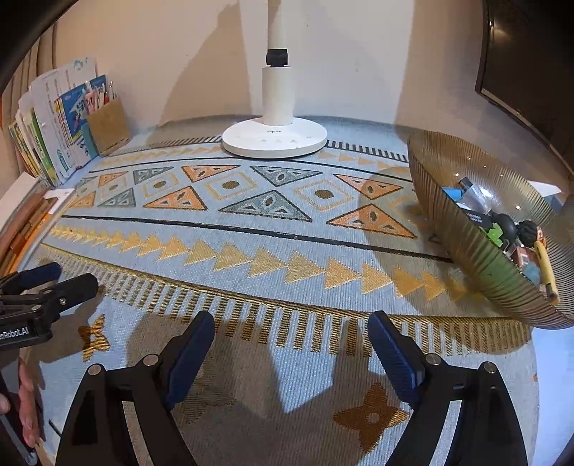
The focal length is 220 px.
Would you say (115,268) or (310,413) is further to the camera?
(115,268)

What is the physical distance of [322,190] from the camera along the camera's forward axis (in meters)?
0.22

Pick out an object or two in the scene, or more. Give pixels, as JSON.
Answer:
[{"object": "ribbed amber glass bowl", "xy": [477, 258]}]

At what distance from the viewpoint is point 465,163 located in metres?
0.20

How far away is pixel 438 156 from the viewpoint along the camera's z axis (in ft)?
0.66

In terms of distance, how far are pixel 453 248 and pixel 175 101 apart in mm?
533

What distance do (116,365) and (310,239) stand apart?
0.18 meters

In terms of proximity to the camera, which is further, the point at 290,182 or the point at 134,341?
the point at 290,182

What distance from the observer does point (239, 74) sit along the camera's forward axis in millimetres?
300

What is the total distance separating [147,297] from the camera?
0.14 meters

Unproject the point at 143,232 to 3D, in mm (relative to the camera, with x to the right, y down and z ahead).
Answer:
(-141, -21, 180)

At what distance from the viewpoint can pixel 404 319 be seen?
0.430 ft

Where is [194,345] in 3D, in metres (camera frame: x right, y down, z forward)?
(-0.041, 0.040, 0.084)

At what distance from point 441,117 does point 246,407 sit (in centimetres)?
49.8

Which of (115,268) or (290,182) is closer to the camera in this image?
(115,268)

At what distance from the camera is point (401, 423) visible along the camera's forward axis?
0.09 m

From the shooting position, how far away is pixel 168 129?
0.37m

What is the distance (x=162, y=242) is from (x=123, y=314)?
73mm
